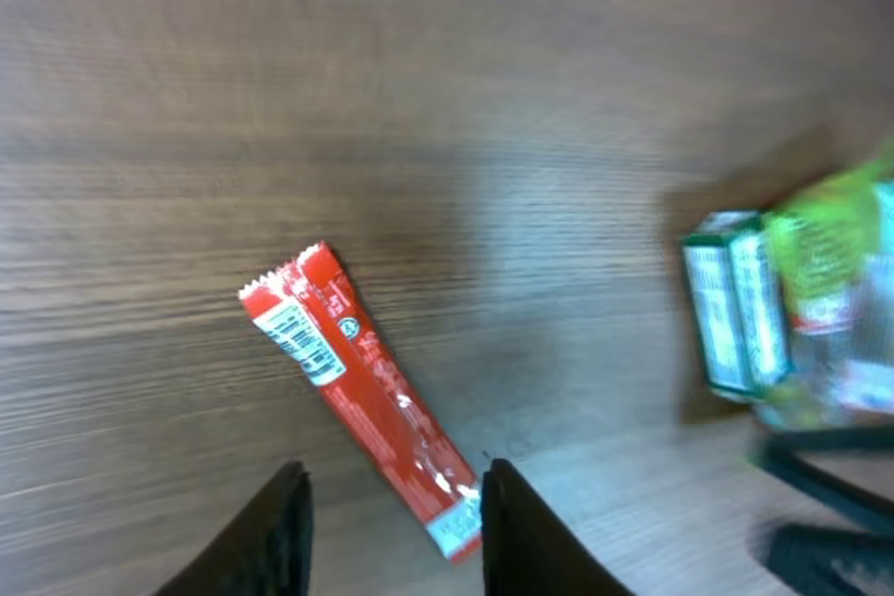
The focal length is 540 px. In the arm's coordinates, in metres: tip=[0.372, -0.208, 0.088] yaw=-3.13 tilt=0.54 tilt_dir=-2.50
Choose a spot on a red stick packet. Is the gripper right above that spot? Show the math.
Red stick packet: at (305, 308)
Going straight down, the gripper lands at: (266, 354)
Gap right in the image ≈ 0.012 m
Gap up in the image ≈ 0.017 m
Image right, in the arm's axes = (cos(yaw), sin(yaw)) = (cos(-3.13), sin(-3.13)) = (-1.000, -0.012)
Image up, in the arm's axes = (-sin(yaw), cos(yaw)) = (0.012, -1.000)
Move = gap right · image right + gap up · image up = 0.012 · (-1.000, -0.012) + 0.017 · (0.012, -1.000) = (-0.012, -0.017) m
Goal = tip + move = (0.372, -0.208) + (-0.012, -0.017) = (0.360, -0.225) m
Distance to move = √((-0.012)² + (-0.017)²) = 0.021 m
Lined up (within 0.02 m)? 0.021 ≥ 0.02, so no
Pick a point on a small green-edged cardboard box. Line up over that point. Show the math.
Small green-edged cardboard box: at (735, 283)
Going straight down, the gripper lands at: (266, 354)
Gap right in the image ≈ 0.221 m
Gap up in the image ≈ 0.017 m
Image right, in the arm's axes = (cos(yaw), sin(yaw)) = (cos(-3.13), sin(-3.13)) = (-1.000, -0.012)
Image up, in the arm's axes = (-sin(yaw), cos(yaw)) = (0.012, -1.000)
Move = gap right · image right + gap up · image up = 0.221 · (-1.000, -0.012) + 0.017 · (0.012, -1.000) = (-0.221, -0.020) m
Goal = tip + move = (0.372, -0.208) + (-0.221, -0.020) = (0.151, -0.228) m
Distance to move = √((-0.221)² + (-0.020)²) = 0.222 m
Lined up before moving (within 0.02 m)? 0.222 ≥ 0.02, so no
